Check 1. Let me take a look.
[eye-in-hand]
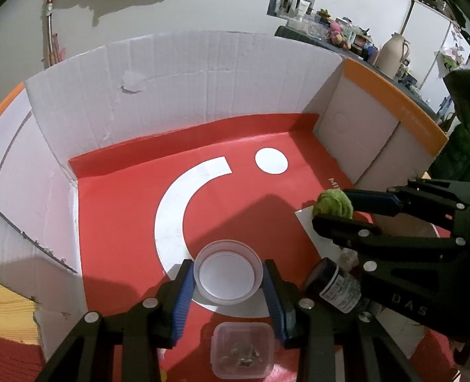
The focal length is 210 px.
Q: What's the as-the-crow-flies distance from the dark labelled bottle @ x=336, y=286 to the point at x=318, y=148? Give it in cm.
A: 15.9 centimetres
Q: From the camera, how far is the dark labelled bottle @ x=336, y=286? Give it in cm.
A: 10.2 centimetres
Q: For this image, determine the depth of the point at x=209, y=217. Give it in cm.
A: 14.9 centimetres
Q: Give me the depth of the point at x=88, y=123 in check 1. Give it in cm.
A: 11.8 centimetres
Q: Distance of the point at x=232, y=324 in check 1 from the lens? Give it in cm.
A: 9.5 centimetres
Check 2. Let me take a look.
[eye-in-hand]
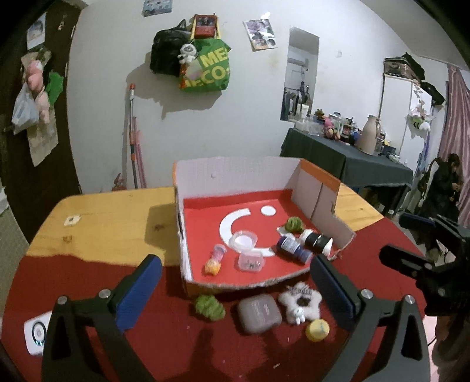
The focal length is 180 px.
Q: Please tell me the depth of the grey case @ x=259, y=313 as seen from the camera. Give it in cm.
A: 18.4 centimetres
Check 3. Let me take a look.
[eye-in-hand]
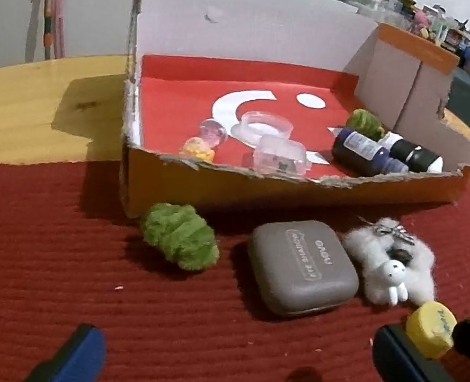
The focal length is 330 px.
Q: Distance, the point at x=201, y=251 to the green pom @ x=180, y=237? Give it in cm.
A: 1.2 centimetres
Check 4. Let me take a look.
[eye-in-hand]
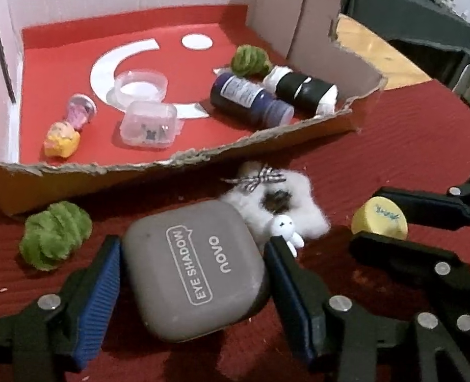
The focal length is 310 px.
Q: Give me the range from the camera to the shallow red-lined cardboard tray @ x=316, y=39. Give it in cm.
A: 27.0 centimetres
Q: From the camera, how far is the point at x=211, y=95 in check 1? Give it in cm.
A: 15.5 centimetres
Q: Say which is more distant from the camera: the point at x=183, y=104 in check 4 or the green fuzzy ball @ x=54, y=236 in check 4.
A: The point at x=183, y=104 in check 4
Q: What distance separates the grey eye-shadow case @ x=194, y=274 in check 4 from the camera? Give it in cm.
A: 10.4 centimetres
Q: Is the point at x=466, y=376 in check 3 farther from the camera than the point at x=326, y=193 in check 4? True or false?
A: False
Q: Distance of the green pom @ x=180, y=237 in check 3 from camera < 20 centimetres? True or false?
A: True
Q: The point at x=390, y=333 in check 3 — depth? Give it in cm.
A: 9.3 centimetres
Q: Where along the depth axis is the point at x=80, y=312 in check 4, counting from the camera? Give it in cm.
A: 7.3 centimetres
